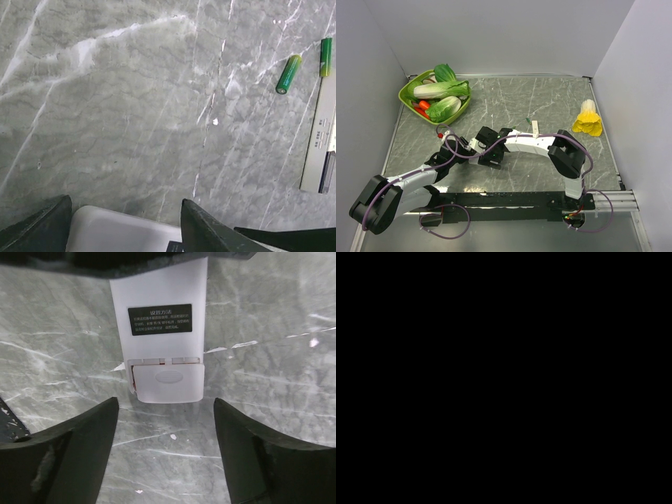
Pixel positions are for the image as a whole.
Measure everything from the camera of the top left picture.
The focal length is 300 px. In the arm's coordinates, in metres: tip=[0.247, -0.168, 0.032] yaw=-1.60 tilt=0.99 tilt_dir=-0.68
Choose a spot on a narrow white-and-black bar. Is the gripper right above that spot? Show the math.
Narrow white-and-black bar: pixel (326, 129)
Where the gripper would land: (98, 195)
Error right in the image ≈ 0.312 m
Error up in the image ≈ 0.035 m
Image right, in the arm's axes = (cos(yaw), sin(yaw)) = (cos(-1.60), sin(-1.60)) = (-0.029, -1.000)
Image up, in the arm's axes = (-sin(yaw), cos(yaw)) = (1.000, -0.029)
Move = error right × image right + error up × image up = 0.312 × (-0.029, -1.000) + 0.035 × (1.000, -0.029) = (0.026, -0.313) m
Goal = tip + move = (0.247, -0.168) + (0.026, -0.313) = (0.273, -0.481) m
Length of the move = √(0.026² + (-0.313)²) = 0.314 m
Lined up (within 0.02 m)? 0.314 ≥ 0.02, so no
